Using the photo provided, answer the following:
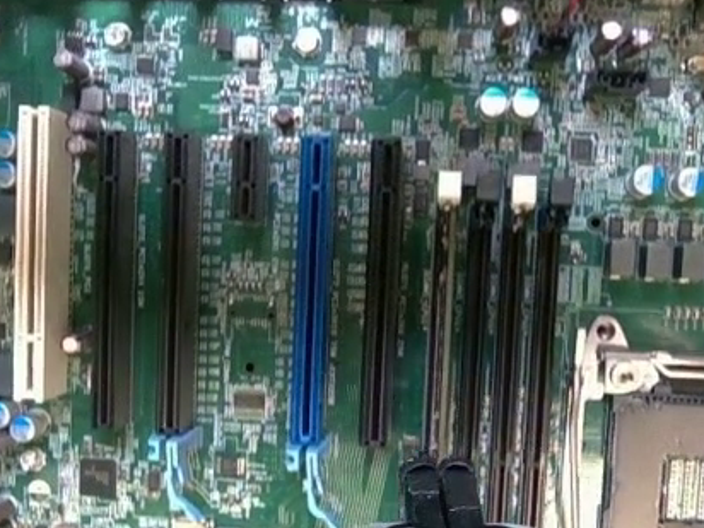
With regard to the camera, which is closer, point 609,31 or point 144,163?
point 609,31

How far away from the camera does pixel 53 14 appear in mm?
211

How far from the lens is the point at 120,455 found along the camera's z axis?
211mm

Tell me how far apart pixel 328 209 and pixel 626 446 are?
113mm

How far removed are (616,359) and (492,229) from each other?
0.053 metres

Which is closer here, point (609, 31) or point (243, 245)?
point (609, 31)

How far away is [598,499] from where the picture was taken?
0.196 m

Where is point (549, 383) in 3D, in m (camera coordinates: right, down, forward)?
(0.059, 0.035, 0.196)

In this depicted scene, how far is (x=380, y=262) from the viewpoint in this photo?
195mm

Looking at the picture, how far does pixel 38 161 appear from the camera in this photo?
7.71 inches

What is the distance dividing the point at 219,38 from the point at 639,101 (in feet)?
0.414

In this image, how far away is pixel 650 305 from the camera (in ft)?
0.643

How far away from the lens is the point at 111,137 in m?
0.200

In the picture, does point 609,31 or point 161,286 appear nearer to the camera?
point 609,31

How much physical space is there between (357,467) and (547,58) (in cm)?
13.4

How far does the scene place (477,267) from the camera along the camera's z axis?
0.198 metres

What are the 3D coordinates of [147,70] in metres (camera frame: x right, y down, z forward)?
(-0.062, -0.058, 0.208)
